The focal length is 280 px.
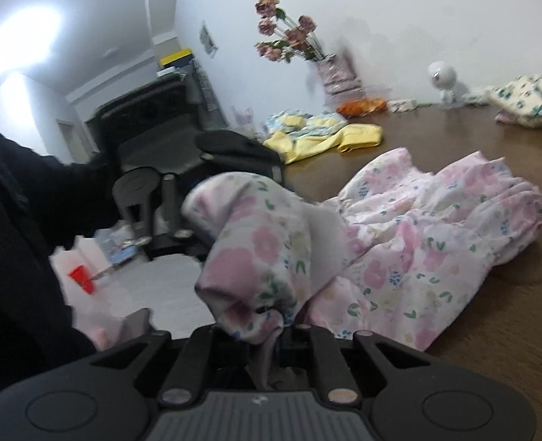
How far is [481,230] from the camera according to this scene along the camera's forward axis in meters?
0.157

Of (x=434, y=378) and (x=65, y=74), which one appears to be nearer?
(x=434, y=378)

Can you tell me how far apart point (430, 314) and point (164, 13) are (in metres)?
3.845

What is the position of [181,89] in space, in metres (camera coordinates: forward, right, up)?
(0.216, -0.075, 0.114)

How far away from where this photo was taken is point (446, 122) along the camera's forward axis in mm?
499

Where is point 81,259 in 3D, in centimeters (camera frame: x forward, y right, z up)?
(248.5, -201.3, -36.7)

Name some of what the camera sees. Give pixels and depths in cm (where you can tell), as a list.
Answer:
- yellow garment [326,139]: 63.3 cm
- pink floral garment [413,238]
- dark sleeve [7,219]
- brown table [508,333]
- small white fan [441,76]: 56.7 cm

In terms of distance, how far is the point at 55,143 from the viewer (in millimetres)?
2539

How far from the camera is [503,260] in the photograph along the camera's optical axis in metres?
0.143

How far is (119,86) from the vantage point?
11.234 ft

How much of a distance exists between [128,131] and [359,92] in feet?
3.131

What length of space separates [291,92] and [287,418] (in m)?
1.706

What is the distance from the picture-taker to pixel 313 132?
67.2 centimetres

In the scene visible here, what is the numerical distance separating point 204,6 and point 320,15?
1560 millimetres

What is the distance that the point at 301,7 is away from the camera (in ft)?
3.314

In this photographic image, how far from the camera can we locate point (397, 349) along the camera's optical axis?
0.240ft

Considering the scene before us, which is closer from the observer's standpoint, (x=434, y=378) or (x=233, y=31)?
(x=434, y=378)

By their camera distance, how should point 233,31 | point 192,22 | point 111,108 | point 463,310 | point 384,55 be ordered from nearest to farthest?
point 463,310 < point 111,108 < point 384,55 < point 233,31 < point 192,22
